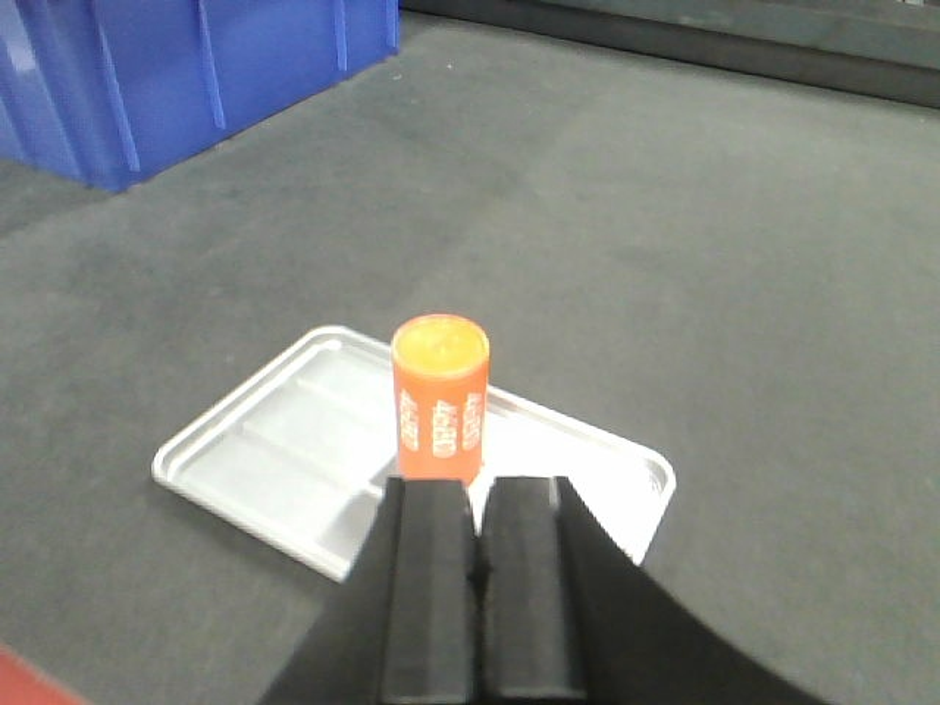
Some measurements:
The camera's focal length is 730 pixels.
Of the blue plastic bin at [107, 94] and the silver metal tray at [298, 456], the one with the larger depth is the blue plastic bin.
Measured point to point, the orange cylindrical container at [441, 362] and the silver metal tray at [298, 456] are 10.8 cm apart.
